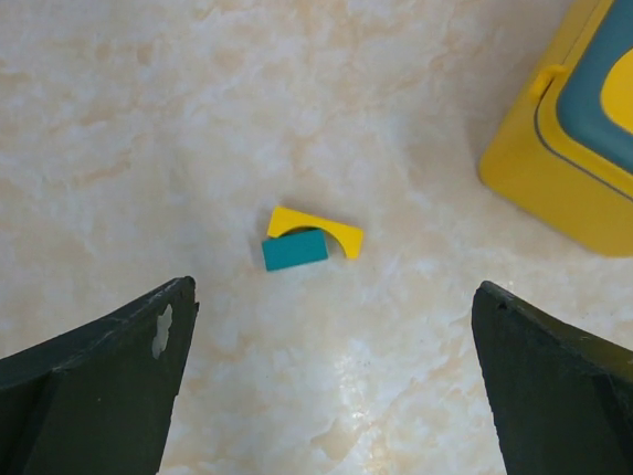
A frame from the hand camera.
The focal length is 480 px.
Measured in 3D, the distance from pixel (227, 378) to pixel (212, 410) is 3cm.
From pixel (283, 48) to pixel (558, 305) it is 33cm.
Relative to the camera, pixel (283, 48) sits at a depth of 43cm.
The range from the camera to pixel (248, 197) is 41cm.
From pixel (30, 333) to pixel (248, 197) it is 21cm.
